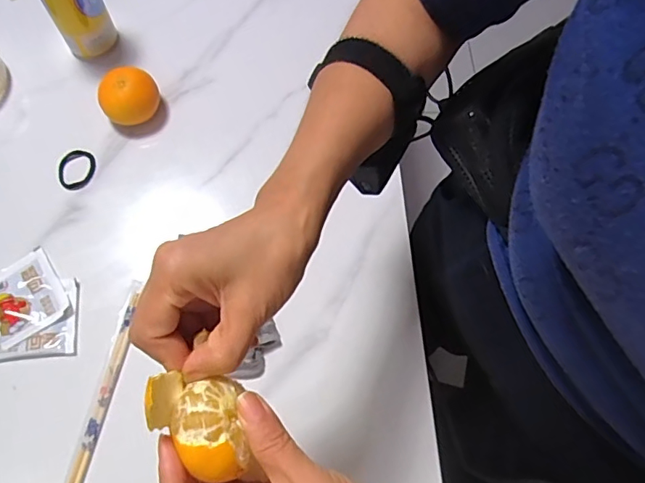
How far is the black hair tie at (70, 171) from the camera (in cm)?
58.4
